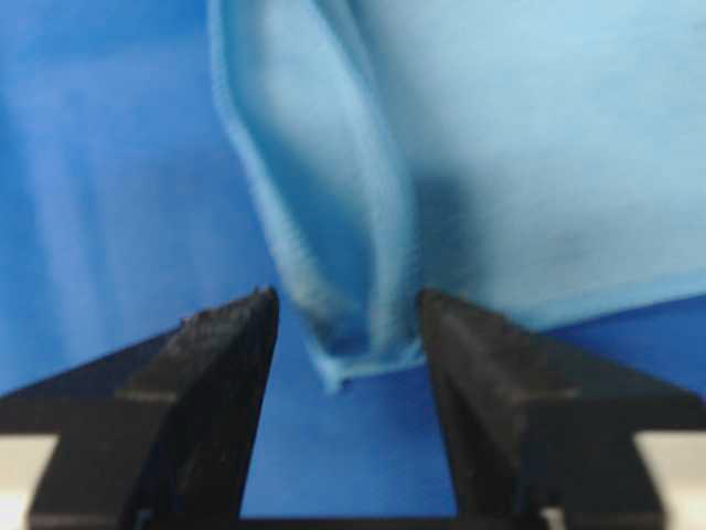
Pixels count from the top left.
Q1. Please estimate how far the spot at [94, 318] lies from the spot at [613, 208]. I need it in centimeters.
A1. 14.6 cm

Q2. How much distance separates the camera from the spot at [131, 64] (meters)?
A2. 0.213 m

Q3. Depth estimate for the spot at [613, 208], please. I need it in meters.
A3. 0.183 m

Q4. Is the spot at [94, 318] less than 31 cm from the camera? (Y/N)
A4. Y

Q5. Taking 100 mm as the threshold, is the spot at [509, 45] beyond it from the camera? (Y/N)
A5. Y

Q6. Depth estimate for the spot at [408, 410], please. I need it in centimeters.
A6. 19.1 cm

